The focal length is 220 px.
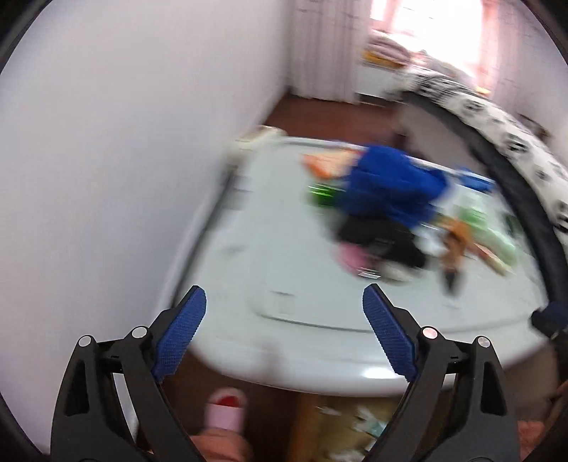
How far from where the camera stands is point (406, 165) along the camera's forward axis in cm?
24.5

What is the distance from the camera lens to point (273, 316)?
0.223 meters

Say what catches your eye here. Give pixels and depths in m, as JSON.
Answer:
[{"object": "white wall", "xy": [124, 142], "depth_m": 0.306}, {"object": "blue cloth", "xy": [391, 185], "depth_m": 0.237}, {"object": "pink slipper", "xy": [227, 409], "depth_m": 0.389}]

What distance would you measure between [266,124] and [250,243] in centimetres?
134.9

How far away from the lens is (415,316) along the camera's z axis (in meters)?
0.218

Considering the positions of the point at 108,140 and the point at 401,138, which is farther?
the point at 401,138

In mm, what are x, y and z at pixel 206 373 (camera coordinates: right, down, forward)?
(-215, 383, 471)

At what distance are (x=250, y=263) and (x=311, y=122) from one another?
1472 millimetres

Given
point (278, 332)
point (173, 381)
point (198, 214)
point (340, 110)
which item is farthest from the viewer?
point (340, 110)

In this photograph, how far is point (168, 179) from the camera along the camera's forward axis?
48.1 centimetres

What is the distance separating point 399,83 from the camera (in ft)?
3.215

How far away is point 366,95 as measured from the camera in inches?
68.80

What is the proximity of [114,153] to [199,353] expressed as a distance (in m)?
0.361

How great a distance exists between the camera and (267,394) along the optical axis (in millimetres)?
447

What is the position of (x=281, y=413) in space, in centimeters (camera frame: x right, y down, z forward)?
(-1.1, 46.1, 41.3)

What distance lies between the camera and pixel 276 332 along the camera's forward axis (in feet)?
0.693

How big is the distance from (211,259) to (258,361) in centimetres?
13.5

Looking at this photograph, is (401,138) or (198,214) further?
(401,138)
